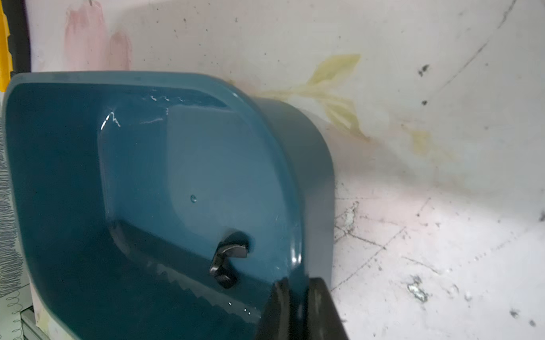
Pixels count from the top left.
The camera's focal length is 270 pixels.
> For the point at (218, 144) and the point at (523, 111), how much farther from the camera is the first?
0.087 m
> For the point at (386, 339) and the point at (505, 132), how much farther from the camera is the first?
0.050 m
> For the point at (92, 39) and the point at (435, 40), how much farther from the camera is the first?
0.141 m
> Has the point at (274, 38) got more than 0.25 m of space between it and the camera?
No
> How far is the point at (386, 339) to the point at (274, 38)?
0.168 m
